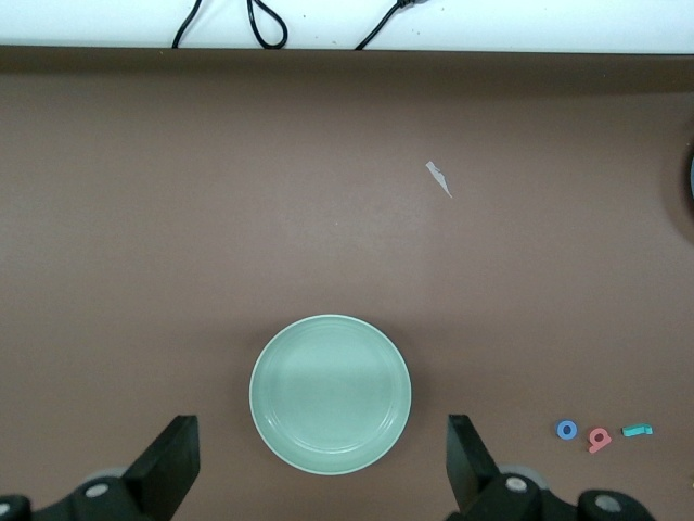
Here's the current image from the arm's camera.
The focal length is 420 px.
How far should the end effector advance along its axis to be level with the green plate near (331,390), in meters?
about 0.364 meters

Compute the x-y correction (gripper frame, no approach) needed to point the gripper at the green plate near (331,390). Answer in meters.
left by 0.015 meters; down by 0.130 meters

